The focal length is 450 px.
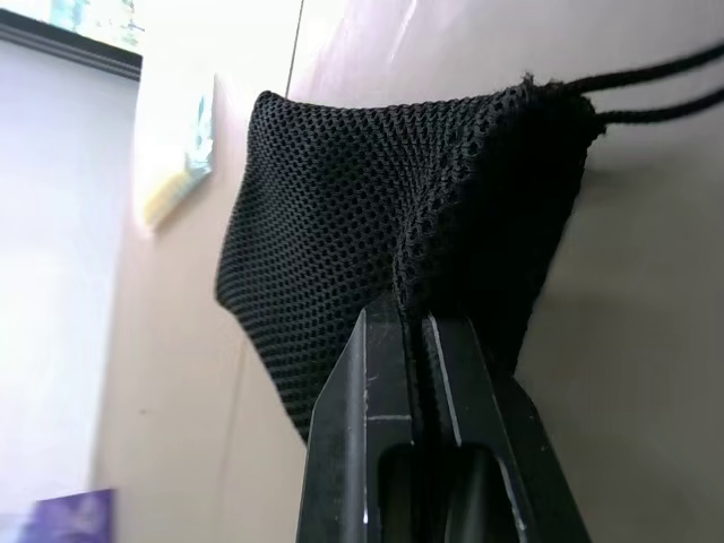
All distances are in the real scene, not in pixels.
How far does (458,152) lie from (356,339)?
0.038 m

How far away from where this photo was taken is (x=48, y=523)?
399 millimetres

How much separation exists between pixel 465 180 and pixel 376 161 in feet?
0.143

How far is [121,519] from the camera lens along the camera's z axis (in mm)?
430

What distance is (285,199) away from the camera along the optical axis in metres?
0.141

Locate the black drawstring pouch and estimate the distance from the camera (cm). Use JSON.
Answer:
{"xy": [385, 204], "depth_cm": 10.9}

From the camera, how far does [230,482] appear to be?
23.6cm

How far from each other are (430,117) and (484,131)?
0.100 feet

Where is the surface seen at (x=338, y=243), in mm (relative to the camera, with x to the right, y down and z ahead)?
(-6, -8, 119)

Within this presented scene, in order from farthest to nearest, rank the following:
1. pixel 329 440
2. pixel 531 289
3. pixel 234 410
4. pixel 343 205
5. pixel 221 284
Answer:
pixel 234 410
pixel 221 284
pixel 343 205
pixel 531 289
pixel 329 440

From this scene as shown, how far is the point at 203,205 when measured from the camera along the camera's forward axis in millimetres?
299

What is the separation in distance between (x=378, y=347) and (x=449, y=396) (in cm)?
1.3

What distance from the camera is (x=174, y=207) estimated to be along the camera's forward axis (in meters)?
0.353

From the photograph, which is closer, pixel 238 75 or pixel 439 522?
pixel 439 522

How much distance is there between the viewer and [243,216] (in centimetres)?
16.2

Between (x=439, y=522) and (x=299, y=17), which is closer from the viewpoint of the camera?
(x=439, y=522)

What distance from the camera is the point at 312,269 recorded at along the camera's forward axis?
0.410ft

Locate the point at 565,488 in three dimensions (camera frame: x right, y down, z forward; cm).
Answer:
(2.6, 2.8, 5.7)
